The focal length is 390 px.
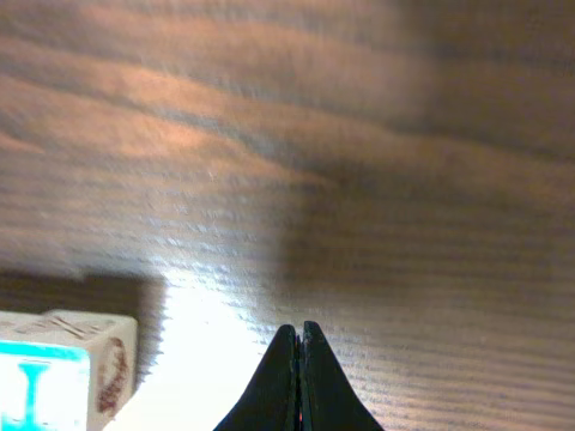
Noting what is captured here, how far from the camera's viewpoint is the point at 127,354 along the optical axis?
0.408 ft

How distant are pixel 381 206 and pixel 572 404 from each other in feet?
0.292

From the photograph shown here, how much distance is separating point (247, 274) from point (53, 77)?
0.094 m

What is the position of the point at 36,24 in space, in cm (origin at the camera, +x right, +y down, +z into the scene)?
(-8.6, -6.5, 13.2)

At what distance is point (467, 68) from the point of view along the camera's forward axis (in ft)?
0.410

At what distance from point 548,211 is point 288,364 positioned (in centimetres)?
10.3

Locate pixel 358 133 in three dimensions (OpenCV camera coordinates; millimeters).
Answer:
(23, -27, 127)

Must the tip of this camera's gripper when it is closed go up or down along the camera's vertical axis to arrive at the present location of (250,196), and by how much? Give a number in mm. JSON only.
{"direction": "up", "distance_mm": 41}

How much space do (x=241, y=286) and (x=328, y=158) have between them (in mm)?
51

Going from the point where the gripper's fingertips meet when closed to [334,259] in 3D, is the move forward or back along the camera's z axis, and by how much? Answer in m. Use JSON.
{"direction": "forward", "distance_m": 0.033}

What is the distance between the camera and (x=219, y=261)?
0.426 ft

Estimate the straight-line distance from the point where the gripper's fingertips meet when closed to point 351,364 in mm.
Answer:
41

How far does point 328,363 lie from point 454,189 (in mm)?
80

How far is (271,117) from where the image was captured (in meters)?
0.128

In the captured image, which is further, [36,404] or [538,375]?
[538,375]

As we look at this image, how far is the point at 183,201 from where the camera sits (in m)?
0.130

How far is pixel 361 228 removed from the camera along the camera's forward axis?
0.418 ft

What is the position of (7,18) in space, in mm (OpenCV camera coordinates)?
(-96, -68, 133)

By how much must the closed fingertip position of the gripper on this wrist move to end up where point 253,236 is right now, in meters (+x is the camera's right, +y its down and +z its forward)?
(-0.012, -0.028, 0.034)

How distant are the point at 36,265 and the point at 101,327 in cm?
3.9

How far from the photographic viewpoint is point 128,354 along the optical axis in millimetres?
125

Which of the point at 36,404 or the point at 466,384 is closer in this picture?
the point at 36,404

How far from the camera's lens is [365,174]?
0.127 meters

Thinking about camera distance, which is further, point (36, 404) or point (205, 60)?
point (205, 60)

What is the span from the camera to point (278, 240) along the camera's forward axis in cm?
12.9
